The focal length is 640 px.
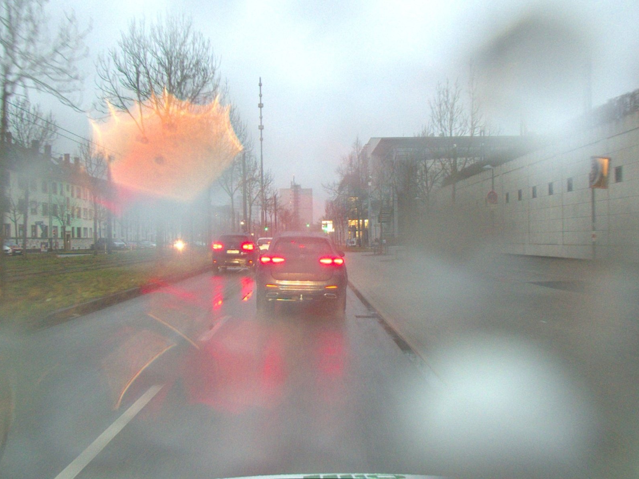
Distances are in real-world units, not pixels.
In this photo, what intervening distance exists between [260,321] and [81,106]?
598 cm

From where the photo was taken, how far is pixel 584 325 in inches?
395

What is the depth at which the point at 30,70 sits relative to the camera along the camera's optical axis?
41.3ft

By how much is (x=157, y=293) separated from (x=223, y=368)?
9.68 m

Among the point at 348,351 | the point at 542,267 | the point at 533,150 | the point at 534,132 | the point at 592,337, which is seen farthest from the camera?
the point at 533,150

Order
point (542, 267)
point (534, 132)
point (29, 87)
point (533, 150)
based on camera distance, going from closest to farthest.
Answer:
1. point (29, 87)
2. point (542, 267)
3. point (534, 132)
4. point (533, 150)

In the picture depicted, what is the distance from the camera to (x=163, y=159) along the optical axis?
25254 millimetres

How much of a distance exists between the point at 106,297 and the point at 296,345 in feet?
16.2

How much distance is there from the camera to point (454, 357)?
8010 millimetres

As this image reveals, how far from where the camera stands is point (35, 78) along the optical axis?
1387 centimetres

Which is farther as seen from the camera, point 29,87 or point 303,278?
point 29,87

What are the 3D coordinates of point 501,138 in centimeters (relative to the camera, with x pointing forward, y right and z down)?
(3122, 882, -466)

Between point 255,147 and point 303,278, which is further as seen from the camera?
point 255,147

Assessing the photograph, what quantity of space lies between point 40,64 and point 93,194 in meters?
40.7

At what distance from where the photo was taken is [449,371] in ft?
23.7

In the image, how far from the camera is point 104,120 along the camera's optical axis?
24.8 metres

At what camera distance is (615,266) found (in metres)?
23.1

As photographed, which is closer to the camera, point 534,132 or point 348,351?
point 348,351

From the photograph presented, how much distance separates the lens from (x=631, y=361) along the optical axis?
23.8 feet

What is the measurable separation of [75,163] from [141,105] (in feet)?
101

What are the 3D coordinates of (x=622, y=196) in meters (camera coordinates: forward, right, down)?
(25.48, 11.97, -1.64)

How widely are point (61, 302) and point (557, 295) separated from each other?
10.6 m

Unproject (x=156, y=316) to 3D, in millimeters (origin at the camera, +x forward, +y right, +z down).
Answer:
(12379, -3132, 1415)
